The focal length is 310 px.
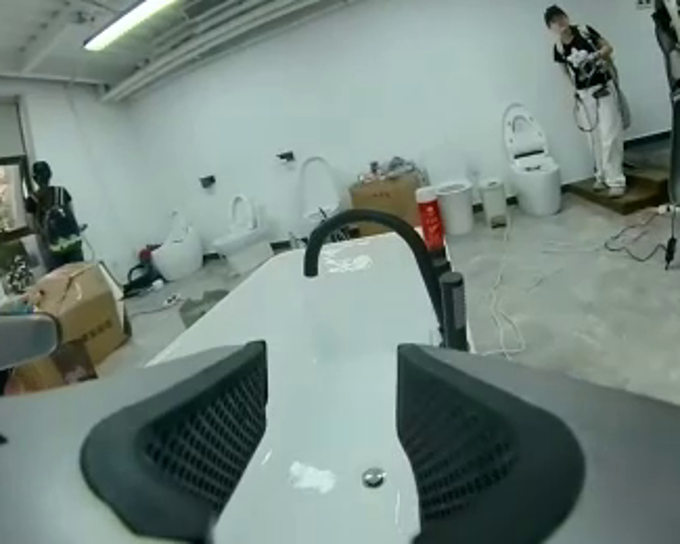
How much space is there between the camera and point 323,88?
3.78m

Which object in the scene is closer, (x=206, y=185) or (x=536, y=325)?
(x=536, y=325)

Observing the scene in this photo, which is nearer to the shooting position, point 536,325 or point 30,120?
point 536,325

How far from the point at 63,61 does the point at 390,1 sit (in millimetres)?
4903

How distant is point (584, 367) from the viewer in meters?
1.41

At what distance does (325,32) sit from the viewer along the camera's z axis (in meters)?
3.46

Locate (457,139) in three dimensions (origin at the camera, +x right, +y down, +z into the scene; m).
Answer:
(1.547, -1.642, 3.710)

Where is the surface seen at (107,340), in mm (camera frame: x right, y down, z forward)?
(-2118, 743, 2597)

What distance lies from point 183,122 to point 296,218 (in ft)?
8.21

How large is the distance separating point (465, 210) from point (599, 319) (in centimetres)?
205.5

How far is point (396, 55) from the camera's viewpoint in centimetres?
342.5

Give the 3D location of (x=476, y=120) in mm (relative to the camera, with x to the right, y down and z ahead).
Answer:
(1787, -1848, 3566)

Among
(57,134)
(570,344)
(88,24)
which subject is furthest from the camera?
(57,134)

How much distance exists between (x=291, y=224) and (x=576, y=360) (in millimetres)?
3922

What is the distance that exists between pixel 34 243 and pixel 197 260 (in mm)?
2523

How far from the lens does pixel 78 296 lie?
7.617 feet

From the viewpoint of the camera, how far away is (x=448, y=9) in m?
3.04

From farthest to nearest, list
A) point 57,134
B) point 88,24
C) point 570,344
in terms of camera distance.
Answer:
point 57,134, point 88,24, point 570,344

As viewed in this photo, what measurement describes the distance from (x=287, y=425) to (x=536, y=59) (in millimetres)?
4600

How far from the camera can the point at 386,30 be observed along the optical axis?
10.850 ft

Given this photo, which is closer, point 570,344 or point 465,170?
point 570,344

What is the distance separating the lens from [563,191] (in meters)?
3.67

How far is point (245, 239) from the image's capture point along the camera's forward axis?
4.21 m
